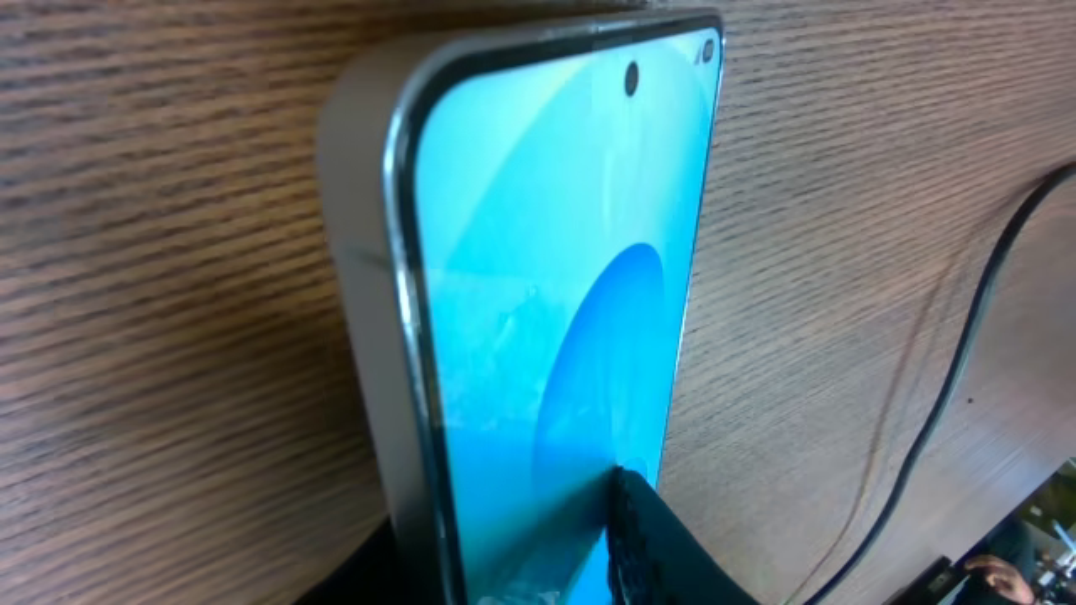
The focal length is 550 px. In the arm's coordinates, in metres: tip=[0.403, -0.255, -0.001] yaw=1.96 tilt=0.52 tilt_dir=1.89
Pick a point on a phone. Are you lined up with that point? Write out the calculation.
Phone: pixel (513, 140)
Going straight down, the gripper lands at: (533, 497)
Error right in the image ≈ -0.010 m
Error up in the image ≈ 0.065 m
Image right, in the arm's axes = (cos(yaw), sin(yaw)) = (cos(1.96), sin(1.96)) = (-0.379, 0.925)
Image up, in the arm's axes = (-sin(yaw), cos(yaw)) = (-0.925, -0.379)
Move = error right × image right + error up × image up = -0.010 × (-0.379, 0.925) + 0.065 × (-0.925, -0.379) = (-0.056, -0.034) m
Goal = tip + move = (0.403, -0.255) + (-0.056, -0.034) = (0.347, -0.289) m
Length of the move = √((-0.056)² + (-0.034)²) = 0.066 m
Lined up (within 0.02 m)? 0.066 ≥ 0.02, so no
